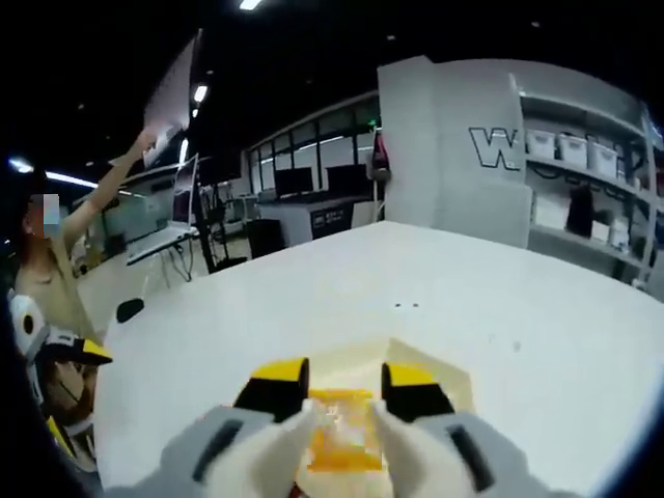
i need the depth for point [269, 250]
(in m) 2.55 m
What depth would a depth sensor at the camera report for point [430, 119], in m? 1.85 m
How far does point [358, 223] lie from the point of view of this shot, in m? 2.45 m
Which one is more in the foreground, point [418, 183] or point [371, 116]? point [418, 183]
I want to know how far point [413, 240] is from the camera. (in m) 0.76 m
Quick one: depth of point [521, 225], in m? 0.65 m
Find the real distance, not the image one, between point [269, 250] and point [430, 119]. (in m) 2.41 m
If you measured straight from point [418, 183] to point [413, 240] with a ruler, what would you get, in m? 1.74 m
